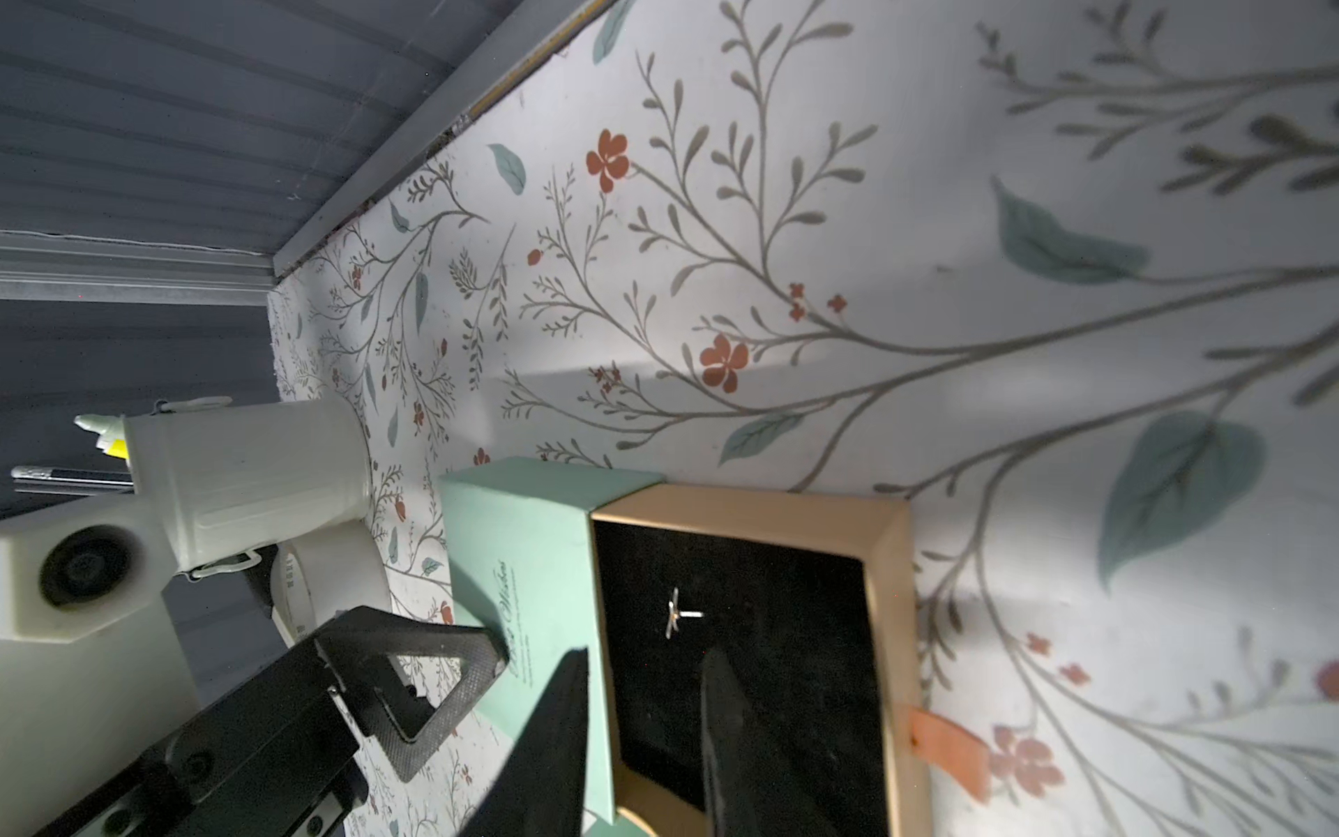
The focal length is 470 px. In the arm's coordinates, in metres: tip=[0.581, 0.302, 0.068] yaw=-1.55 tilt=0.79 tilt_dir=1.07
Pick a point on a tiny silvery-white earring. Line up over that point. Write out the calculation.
Tiny silvery-white earring: at (676, 614)
Spot straight below the gripper: (734, 616)
Offset right in the picture: about -0.016 m
Offset up in the picture: about -0.004 m
Picture right, in the arm's axes = (cos(yaw), sin(yaw)) = (cos(-1.55), sin(-1.55)) = (0.021, -1.000)
Picture up, in the arm's axes = (-sin(yaw), cos(yaw)) = (1.000, 0.021)
Move = offset right * picture right + offset up * picture up = -0.016 * (0.021, -1.000) + (-0.004) * (1.000, 0.021) = (-0.004, 0.016) m
New position = tip + move = (0.581, 0.302) + (-0.004, 0.016) = (0.577, 0.318) m
Length of the move = sqrt((-0.004)^2 + 0.016^2) = 0.016 m
Lined up to begin with (within 0.02 m)? 0.016 < 0.02, so yes
